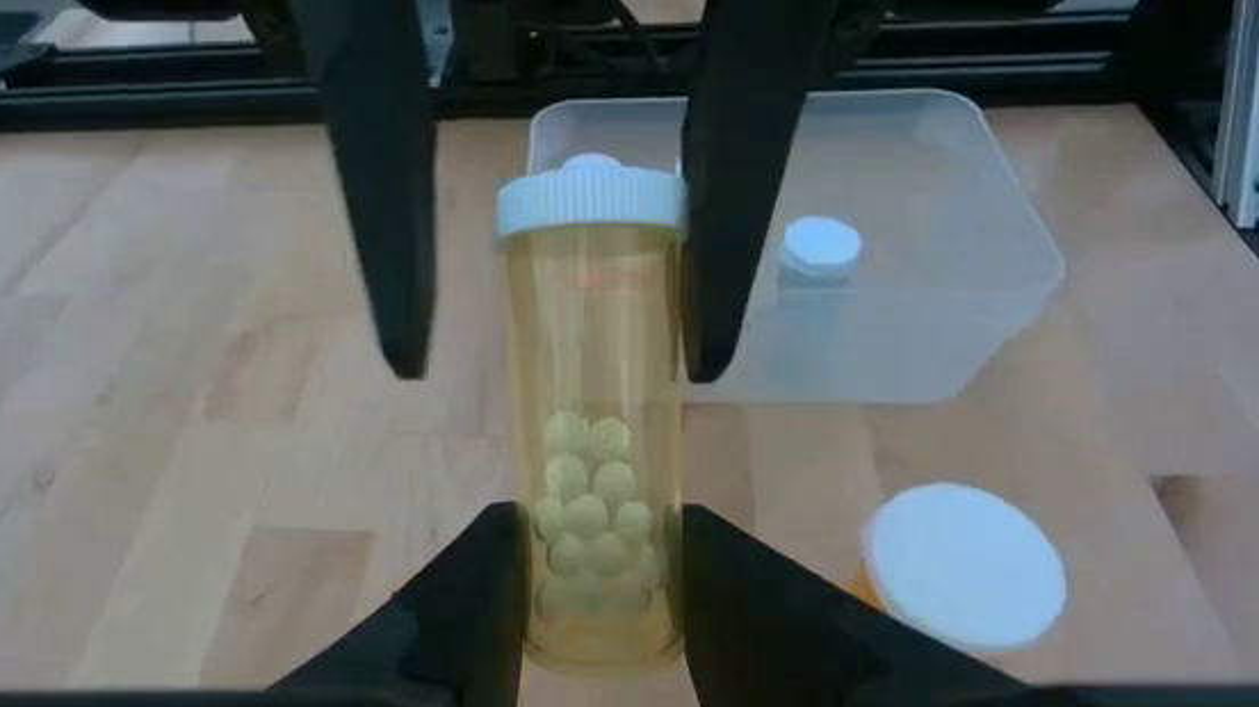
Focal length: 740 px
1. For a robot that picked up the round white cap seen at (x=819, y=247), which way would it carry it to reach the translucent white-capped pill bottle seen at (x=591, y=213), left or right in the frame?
left
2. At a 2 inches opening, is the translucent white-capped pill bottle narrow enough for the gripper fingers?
yes
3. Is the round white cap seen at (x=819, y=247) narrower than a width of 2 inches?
yes
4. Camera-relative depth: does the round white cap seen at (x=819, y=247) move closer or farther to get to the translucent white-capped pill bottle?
closer
